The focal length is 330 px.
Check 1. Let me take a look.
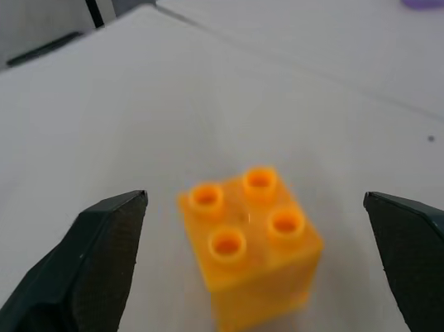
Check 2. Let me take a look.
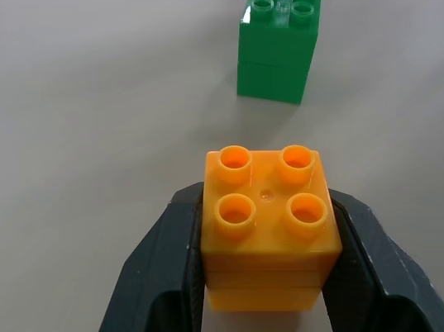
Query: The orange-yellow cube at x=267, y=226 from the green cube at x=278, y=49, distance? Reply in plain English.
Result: 9.8 centimetres or so.
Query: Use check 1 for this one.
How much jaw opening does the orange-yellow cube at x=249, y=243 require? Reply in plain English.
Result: Something like 3.5 centimetres.
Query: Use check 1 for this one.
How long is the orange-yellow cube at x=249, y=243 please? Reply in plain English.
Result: I'd put the orange-yellow cube at x=249, y=243 at 5.0 centimetres.
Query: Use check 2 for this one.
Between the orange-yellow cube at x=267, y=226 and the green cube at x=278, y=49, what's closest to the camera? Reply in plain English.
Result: It looks like the orange-yellow cube is nearer.
